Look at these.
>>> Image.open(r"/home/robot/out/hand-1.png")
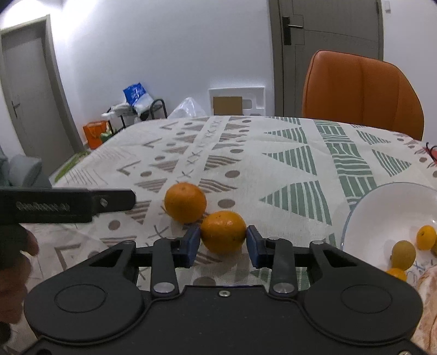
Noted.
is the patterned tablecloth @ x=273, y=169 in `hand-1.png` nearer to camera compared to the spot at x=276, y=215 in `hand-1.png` No.
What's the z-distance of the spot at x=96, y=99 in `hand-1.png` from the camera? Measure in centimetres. 174.6 cm.
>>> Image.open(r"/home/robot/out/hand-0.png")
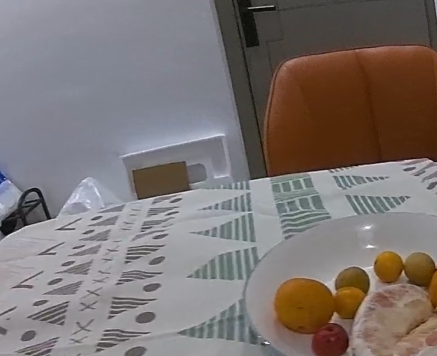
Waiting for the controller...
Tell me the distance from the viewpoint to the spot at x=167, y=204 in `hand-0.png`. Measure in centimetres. 60.1 cm.
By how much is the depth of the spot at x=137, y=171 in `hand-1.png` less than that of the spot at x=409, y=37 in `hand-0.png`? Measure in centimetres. 123.5 cm.
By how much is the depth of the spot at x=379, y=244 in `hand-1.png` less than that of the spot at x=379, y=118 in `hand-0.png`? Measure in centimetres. 65.9 cm.
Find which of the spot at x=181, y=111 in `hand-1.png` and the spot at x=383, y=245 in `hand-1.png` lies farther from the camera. The spot at x=181, y=111 in `hand-1.png`.
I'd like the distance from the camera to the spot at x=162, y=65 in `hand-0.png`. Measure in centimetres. 167.6 cm.
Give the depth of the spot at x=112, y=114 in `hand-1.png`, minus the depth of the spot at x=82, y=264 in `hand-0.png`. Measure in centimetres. 109.9 cm.
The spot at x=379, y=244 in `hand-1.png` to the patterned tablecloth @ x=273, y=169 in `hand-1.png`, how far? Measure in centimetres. 15.3 cm.
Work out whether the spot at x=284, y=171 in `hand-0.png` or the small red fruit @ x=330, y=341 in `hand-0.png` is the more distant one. The spot at x=284, y=171 in `hand-0.png`.
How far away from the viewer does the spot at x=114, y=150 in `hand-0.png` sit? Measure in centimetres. 179.8 cm.
